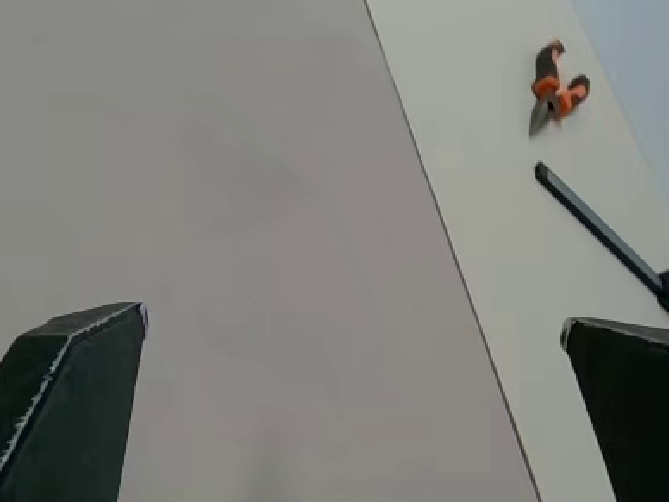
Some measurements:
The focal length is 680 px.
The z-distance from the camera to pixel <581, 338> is 4 in.
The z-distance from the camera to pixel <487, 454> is 12 in.
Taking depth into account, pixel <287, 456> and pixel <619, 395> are 6 in apart.
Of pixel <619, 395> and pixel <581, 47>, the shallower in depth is pixel <619, 395>.
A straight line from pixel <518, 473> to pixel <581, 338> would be 9 in long.
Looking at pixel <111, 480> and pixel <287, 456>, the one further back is pixel <287, 456>.
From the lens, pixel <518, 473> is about 12 in away.
